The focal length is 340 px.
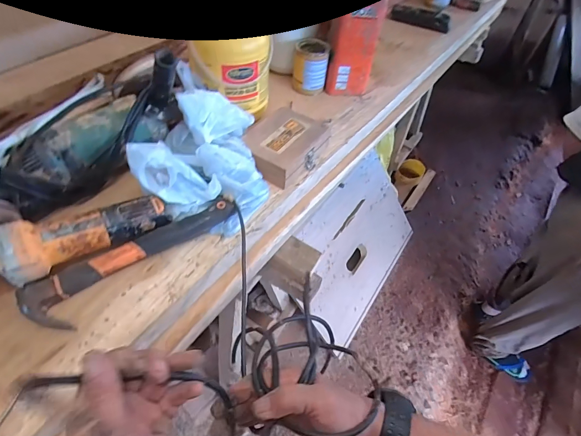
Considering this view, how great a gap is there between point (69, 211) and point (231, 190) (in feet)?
0.881

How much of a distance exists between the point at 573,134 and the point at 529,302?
583 mm

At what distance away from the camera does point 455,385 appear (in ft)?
4.506

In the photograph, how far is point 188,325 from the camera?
0.528 meters

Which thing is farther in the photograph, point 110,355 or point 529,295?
point 529,295

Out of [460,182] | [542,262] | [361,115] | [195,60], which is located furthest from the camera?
[460,182]

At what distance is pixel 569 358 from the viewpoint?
1452mm

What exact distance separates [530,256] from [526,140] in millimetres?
1367

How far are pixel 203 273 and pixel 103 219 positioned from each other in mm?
162

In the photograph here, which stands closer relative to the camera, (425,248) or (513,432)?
(513,432)

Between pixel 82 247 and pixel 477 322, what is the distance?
1621mm

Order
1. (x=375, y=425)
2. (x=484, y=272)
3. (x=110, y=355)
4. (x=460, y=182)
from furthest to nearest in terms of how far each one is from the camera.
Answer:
(x=460, y=182) → (x=484, y=272) → (x=375, y=425) → (x=110, y=355)

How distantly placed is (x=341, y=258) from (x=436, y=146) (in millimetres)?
1101

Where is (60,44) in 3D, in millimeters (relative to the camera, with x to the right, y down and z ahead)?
(-497, -374, 733)

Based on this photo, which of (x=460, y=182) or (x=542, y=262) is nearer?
(x=542, y=262)

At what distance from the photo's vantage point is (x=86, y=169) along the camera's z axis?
0.549 meters

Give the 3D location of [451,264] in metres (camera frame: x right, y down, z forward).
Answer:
(0.784, 0.224, 1.650)

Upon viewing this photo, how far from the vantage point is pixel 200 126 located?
589 millimetres

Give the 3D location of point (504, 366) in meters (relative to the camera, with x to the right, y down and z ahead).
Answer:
(0.884, 0.614, 1.404)

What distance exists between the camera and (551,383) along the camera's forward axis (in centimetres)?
138.8

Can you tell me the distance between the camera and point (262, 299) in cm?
145.5

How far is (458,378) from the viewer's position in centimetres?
138.9

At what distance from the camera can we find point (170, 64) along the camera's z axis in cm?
51.3
